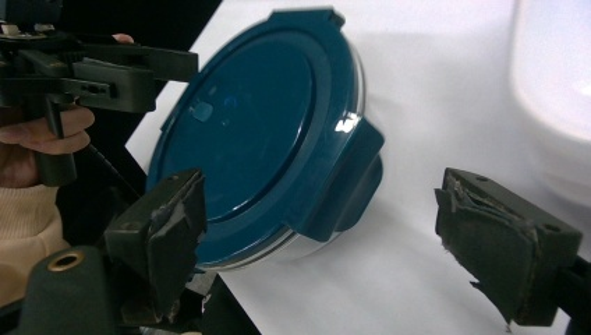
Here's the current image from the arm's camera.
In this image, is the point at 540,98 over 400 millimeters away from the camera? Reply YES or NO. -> NO
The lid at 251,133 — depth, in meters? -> 0.148 meters
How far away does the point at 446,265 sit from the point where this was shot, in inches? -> 5.4 inches
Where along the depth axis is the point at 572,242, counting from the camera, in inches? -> 2.3 inches
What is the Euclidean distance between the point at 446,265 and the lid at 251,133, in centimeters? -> 11.0 centimeters
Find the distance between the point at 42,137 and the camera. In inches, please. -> 8.2 inches
